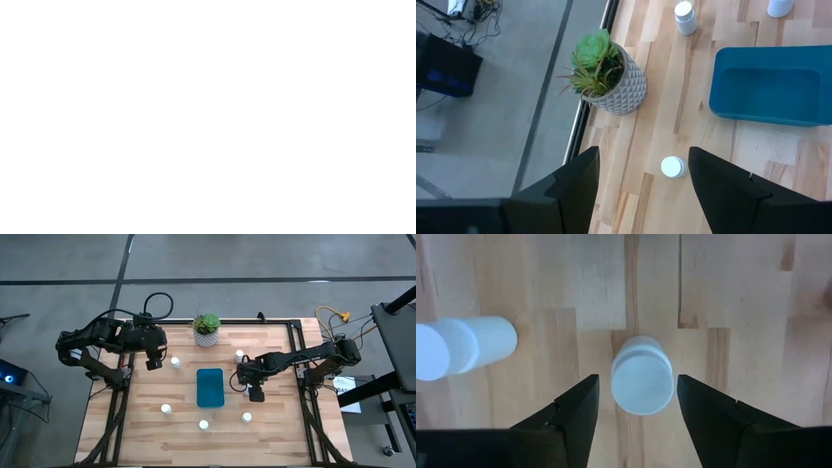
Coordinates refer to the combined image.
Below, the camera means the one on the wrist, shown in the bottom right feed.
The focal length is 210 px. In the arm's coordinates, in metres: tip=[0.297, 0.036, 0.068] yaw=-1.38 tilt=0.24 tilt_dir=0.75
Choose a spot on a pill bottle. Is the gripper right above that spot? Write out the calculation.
Pill bottle: pixel (641, 374)
Spot straight below the gripper: (643, 382)
Error right in the image ≈ -0.002 m
Error up in the image ≈ 0.004 m
Image right, in the arm's axes = (cos(yaw), sin(yaw)) = (cos(-1.38), sin(-1.38)) = (0.190, -0.982)
Image up, in the arm's axes = (-sin(yaw), cos(yaw)) = (0.982, 0.190)
Move = error right · image right + error up · image up = -0.002 · (0.190, -0.982) + 0.004 · (0.982, 0.190) = (0.004, 0.003) m
Target = tip + move = (0.297, 0.036) + (0.004, 0.003) = (0.301, 0.039) m
Length of the move = √(0.004² + 0.003²) = 0.005 m
Lined up (within 0.02 m)? 0.005 < 0.02, so yes
